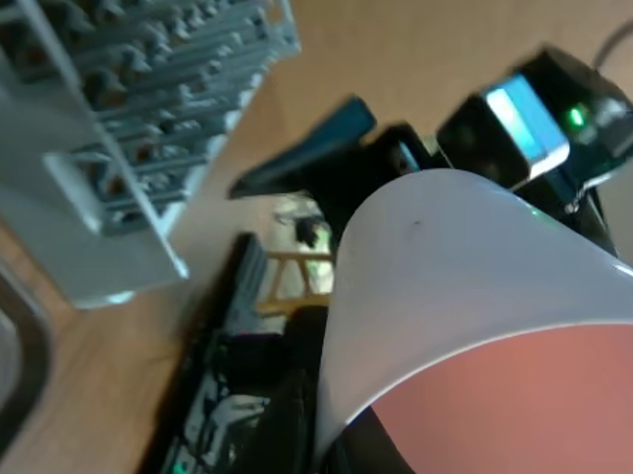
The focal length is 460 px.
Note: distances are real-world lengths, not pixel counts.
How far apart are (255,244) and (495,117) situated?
50.3 cm

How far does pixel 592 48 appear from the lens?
2.456 ft

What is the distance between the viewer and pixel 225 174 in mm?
620

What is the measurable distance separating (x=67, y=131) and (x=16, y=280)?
0.10m

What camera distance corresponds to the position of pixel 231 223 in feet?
2.03

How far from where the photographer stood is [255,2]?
54.3 centimetres

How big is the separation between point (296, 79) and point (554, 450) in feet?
2.66

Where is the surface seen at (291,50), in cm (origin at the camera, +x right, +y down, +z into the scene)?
(-3.3, -25.0, 60.8)

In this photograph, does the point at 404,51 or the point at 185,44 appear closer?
the point at 185,44

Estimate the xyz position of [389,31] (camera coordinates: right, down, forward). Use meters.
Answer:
(0.122, -0.346, 0.767)

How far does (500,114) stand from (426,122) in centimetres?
70.6

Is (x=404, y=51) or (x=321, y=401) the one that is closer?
(x=321, y=401)

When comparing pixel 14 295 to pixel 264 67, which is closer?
pixel 14 295

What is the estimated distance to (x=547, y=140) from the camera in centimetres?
17.4

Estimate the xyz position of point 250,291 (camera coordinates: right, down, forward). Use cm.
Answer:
(-8.7, 7.2, 60.9)

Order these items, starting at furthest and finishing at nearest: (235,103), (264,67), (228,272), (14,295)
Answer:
(228,272)
(264,67)
(235,103)
(14,295)

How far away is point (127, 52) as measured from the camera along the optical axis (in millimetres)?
410

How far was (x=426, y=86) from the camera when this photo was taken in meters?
0.81

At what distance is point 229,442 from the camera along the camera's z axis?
49.3 centimetres

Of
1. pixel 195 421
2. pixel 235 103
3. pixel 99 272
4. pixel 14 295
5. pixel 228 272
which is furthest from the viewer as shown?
pixel 228 272

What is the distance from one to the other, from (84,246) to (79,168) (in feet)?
0.18

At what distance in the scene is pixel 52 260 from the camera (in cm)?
31.2

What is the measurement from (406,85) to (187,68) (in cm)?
48.1
